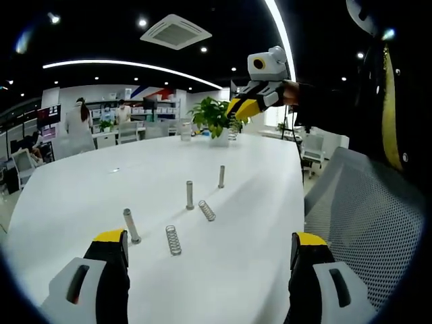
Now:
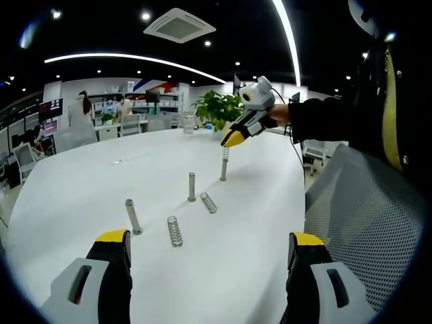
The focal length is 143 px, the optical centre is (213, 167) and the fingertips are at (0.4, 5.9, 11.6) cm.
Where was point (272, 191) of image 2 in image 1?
[271, 196]
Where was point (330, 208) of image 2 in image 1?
[331, 211]
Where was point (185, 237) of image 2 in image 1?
[183, 246]
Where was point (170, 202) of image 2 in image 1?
[168, 211]
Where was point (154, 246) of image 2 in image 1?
[153, 255]
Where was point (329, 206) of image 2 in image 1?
[329, 208]
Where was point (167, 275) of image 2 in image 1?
[166, 282]
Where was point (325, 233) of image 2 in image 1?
[326, 237]
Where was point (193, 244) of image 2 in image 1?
[192, 252]
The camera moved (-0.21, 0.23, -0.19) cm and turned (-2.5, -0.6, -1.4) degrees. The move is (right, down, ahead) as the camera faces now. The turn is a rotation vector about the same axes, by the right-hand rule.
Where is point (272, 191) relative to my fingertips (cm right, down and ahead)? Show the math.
In image 1: (271, 196)
Lens distortion: small
Without the rotation = (271, 196) rotated by (2.5, 0.6, 1.4) degrees = (272, 191)
Shift in x = 272 - 272 = 0 px, too small to triangulate
Depth by eye ≈ 33.5 cm
Right of the camera ≈ 14.7 cm
Down from the camera ≈ 5.9 cm
Offset = (right, down, depth) - fingertips = (14.7, 5.9, 33.5) - (0.4, 5.9, 11.6) = (14.3, 0.0, 21.9) cm
Would closing now pinch that exact spot? no
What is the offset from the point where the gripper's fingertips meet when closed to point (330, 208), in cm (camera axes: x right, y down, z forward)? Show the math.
In image 1: (331, 211)
Lens distortion: too large to triangulate
Depth by eye ≈ 21.4 cm
Right of the camera ≈ 24.2 cm
Down from the camera ≈ 8.5 cm
Offset = (right, down, depth) - fingertips = (24.2, 8.5, 21.4) - (0.4, 5.9, 11.6) = (23.8, 2.6, 9.8) cm
Would closing now pinch that exact spot? no
